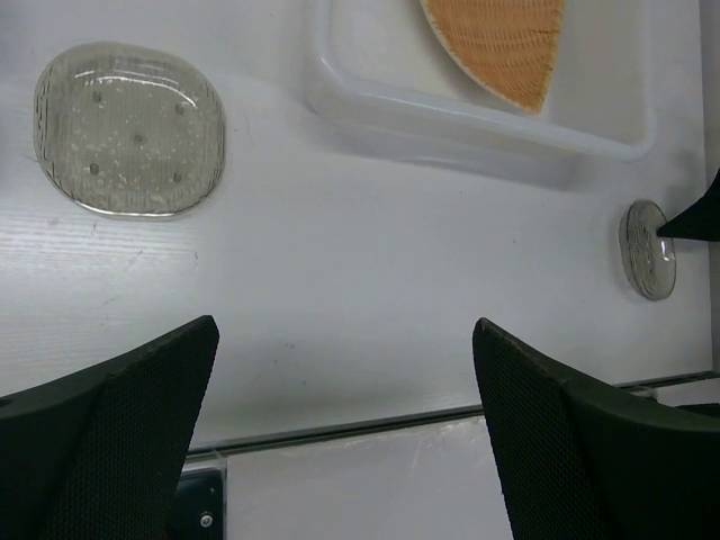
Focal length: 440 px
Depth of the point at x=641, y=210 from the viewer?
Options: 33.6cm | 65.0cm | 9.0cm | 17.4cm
65.0cm
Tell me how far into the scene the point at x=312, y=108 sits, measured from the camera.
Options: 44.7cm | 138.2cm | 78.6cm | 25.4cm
44.7cm
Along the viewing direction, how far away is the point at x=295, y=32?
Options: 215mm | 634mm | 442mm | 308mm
442mm
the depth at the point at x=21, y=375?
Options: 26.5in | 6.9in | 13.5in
13.5in
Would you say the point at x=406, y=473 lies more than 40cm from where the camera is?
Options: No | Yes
Yes
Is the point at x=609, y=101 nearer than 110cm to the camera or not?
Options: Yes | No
Yes
